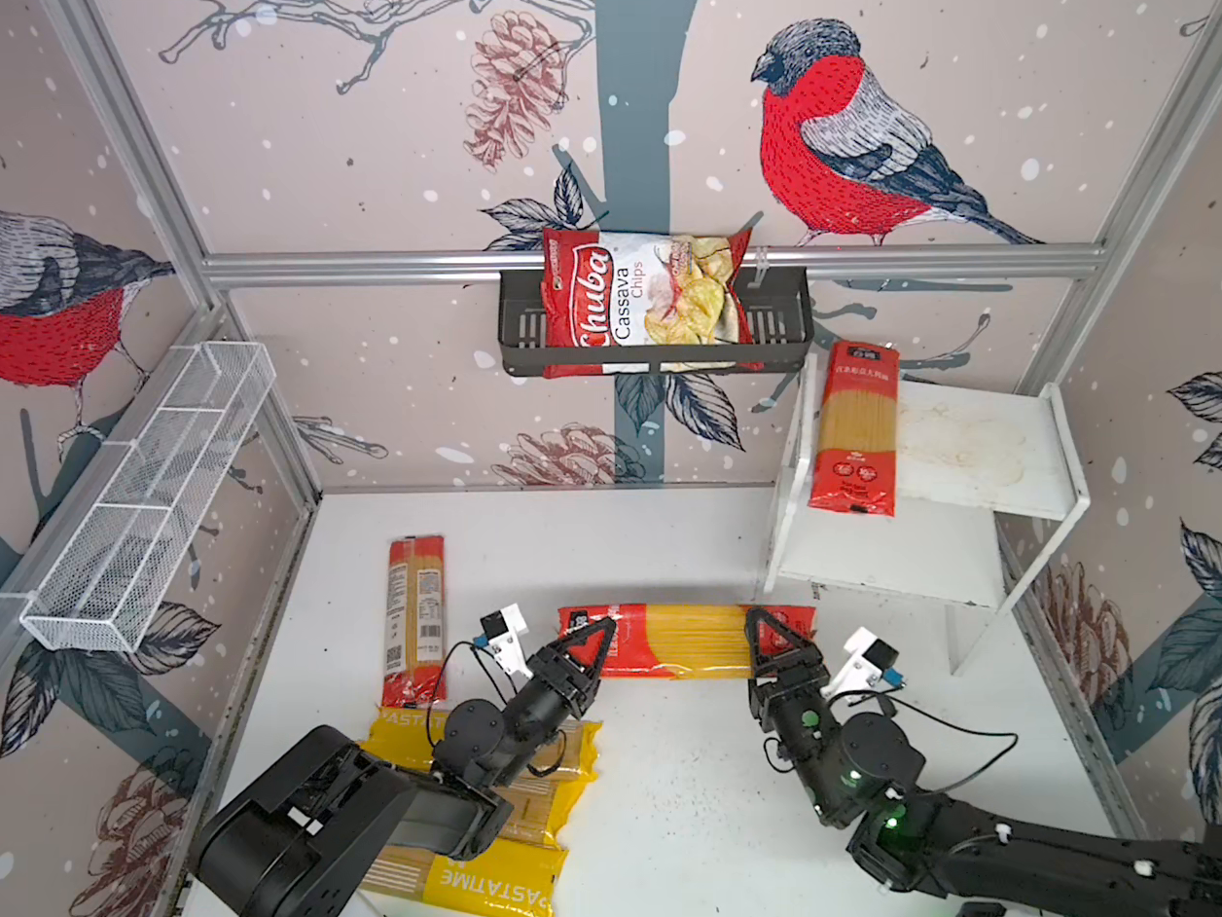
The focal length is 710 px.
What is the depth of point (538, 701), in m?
0.734
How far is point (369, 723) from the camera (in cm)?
94.2
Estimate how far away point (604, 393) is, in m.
1.151
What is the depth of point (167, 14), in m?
0.755
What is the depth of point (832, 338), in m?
1.060
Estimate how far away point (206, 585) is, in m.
0.991
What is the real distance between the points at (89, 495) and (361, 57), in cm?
56.3
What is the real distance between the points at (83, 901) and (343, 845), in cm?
51.3
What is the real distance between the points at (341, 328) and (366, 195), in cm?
20.6
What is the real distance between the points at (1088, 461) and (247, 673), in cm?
125.8
